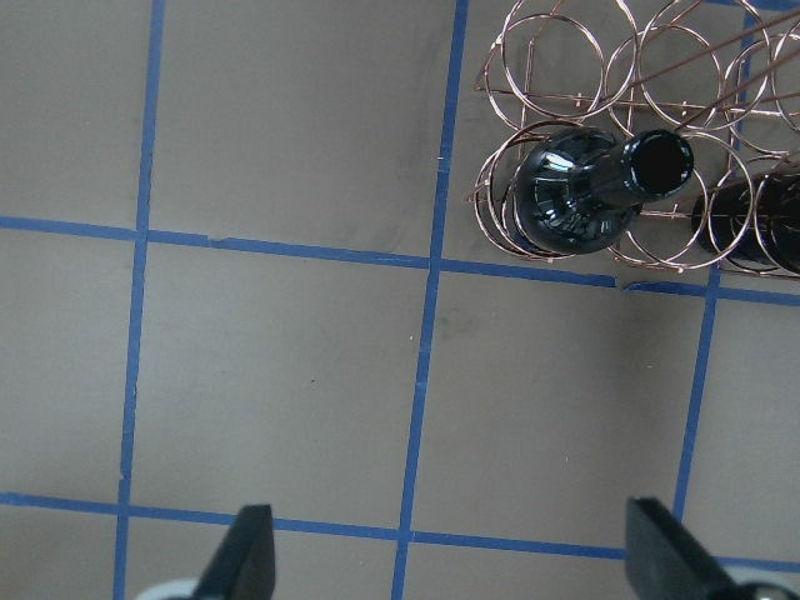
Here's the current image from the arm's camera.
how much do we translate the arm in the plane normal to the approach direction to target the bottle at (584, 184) right: 3.0 in, up: 4.1 in
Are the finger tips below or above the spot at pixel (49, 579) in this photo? above
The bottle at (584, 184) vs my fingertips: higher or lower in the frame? higher
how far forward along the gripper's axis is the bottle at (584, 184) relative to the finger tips 5.2 in
